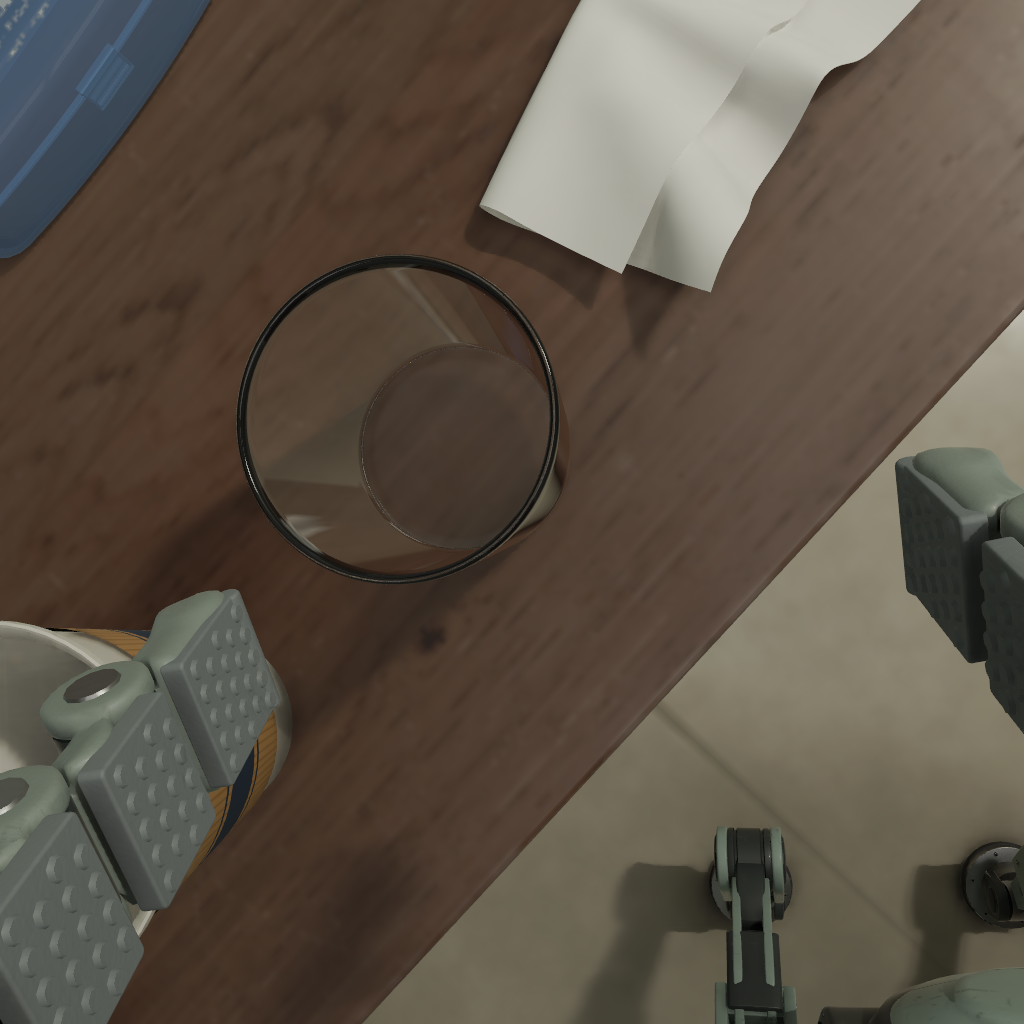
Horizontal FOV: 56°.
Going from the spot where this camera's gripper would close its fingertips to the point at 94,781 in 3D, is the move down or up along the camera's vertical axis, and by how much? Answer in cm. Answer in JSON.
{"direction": "down", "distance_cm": 1.8}

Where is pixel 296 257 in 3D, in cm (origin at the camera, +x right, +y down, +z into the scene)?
(-7.4, -8.8, 33.1)

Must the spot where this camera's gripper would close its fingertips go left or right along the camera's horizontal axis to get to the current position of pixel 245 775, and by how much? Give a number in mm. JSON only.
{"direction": "left", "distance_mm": 84}

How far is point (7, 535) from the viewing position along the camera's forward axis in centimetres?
34.4

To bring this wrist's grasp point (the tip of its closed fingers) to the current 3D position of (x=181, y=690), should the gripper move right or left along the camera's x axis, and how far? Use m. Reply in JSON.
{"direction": "left", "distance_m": 0.056}

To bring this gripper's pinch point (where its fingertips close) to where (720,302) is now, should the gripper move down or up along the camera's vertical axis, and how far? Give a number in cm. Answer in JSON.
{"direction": "up", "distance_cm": 8.2}

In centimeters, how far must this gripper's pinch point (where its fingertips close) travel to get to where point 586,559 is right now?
16.6

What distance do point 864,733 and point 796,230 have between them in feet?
3.059

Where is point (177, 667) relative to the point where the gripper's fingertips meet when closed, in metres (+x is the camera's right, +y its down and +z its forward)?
(-0.056, 0.008, -0.013)

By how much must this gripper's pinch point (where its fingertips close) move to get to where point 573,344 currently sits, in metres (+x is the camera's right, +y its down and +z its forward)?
(0.012, -0.070, 0.167)

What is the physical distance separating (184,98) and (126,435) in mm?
121

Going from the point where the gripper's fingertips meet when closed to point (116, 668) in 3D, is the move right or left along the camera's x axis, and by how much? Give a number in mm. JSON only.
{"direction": "left", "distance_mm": 65}

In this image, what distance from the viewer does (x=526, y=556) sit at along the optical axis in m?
0.317

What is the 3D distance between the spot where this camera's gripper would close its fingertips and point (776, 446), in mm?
178

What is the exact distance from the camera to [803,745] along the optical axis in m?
1.121

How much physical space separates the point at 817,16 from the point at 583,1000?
112.8 centimetres

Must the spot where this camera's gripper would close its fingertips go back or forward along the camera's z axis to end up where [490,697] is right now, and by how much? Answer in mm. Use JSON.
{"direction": "forward", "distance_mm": 169}

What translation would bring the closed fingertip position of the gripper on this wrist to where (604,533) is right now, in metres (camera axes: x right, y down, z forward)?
(0.022, -0.007, 0.165)

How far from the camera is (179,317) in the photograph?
1.104 ft

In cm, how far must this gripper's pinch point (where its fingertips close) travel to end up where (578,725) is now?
17.4
